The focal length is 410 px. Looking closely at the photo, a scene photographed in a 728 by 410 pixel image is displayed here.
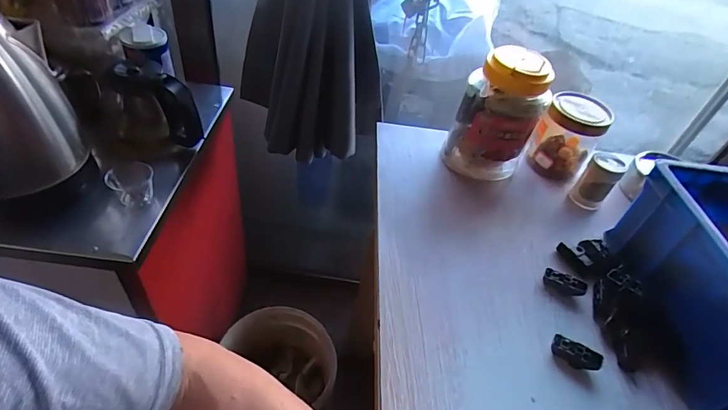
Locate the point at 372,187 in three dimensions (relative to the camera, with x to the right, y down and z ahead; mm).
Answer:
(28, -55, 1330)

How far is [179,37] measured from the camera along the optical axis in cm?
76.3

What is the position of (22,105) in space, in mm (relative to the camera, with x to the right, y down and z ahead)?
(-385, -112, 463)

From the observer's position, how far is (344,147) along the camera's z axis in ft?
2.305

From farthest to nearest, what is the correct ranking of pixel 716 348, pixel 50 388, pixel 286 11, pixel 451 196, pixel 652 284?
pixel 451 196
pixel 286 11
pixel 652 284
pixel 716 348
pixel 50 388

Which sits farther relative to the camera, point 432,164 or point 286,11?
point 432,164

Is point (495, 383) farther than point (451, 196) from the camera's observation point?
No

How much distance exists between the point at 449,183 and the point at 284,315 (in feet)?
1.915

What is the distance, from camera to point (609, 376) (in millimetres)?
412

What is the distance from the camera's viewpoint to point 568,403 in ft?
1.278

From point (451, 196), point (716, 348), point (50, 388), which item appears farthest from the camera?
point (451, 196)

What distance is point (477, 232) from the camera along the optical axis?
0.535 meters

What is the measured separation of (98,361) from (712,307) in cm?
50.1

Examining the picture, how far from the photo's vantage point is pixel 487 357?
0.410m

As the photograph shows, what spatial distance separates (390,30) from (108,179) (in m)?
0.740

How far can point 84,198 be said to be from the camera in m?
0.570

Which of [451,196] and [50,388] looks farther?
[451,196]

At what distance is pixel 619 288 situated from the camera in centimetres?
46.2

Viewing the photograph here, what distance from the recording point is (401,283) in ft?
1.510

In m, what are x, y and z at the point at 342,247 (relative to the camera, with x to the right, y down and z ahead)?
(-0.069, 0.140, 1.365)

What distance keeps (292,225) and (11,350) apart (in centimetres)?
114.3

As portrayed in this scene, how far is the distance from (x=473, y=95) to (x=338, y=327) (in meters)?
0.912

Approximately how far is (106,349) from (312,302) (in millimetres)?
1045
